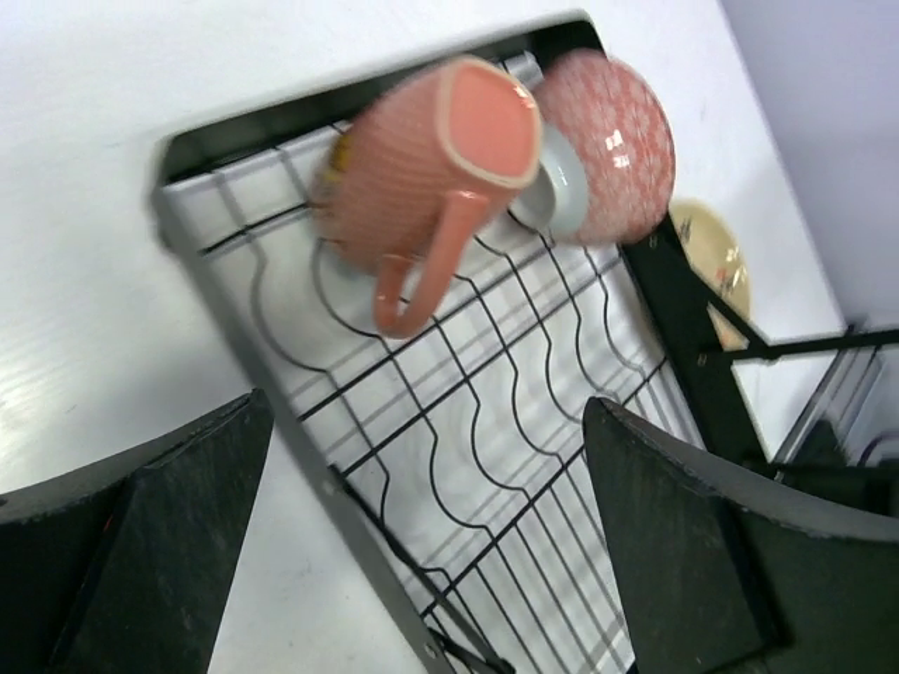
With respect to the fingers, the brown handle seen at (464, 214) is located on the right.
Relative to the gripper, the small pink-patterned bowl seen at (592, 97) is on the right.
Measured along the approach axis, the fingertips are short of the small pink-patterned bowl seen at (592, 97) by 20 cm.
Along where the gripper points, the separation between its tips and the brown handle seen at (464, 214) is 10 cm.
